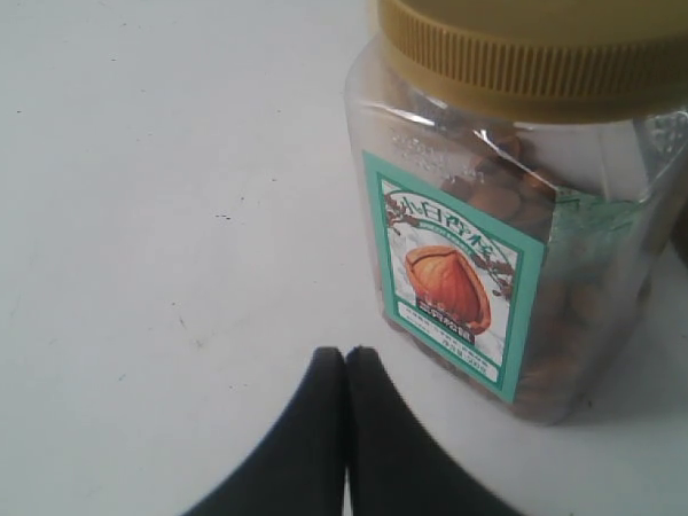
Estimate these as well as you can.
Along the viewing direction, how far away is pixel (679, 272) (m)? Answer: Maybe 0.255 m.
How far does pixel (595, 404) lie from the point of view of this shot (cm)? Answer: Close to 22.3 cm.
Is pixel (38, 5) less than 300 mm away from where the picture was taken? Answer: No
